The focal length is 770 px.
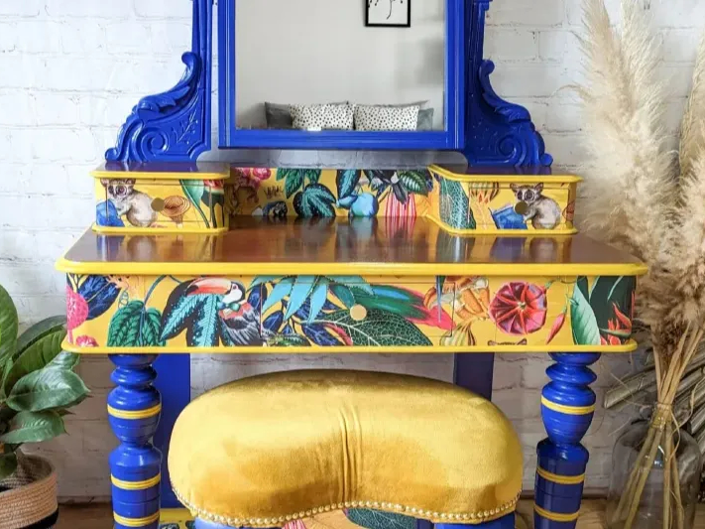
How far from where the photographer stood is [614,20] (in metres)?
1.93

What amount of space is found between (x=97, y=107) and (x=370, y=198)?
2.29 ft

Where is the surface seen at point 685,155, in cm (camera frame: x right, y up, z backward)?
(82, 27, -189)

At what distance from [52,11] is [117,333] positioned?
916mm

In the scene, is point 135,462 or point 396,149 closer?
point 135,462

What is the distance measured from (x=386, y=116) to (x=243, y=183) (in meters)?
0.37

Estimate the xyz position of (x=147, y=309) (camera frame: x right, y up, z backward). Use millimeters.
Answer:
(-354, -77, -1319)

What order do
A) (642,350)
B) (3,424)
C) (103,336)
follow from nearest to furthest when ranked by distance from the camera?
1. (103,336)
2. (3,424)
3. (642,350)

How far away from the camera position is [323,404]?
54.8 inches

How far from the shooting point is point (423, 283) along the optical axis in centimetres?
135

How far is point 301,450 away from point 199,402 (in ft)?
0.81

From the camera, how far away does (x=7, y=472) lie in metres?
1.65

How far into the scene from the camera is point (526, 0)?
1.89 meters

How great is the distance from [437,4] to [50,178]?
102 centimetres

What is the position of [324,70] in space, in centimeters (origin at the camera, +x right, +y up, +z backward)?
(-6, 43, -172)

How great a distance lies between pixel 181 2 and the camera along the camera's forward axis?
1820mm

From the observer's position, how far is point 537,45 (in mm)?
1920

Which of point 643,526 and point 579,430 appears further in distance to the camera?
point 643,526

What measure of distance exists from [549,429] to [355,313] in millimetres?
476

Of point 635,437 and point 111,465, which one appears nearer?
point 111,465

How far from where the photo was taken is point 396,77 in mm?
1742

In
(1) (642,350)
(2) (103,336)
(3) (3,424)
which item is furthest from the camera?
(1) (642,350)

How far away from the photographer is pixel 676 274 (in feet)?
5.62
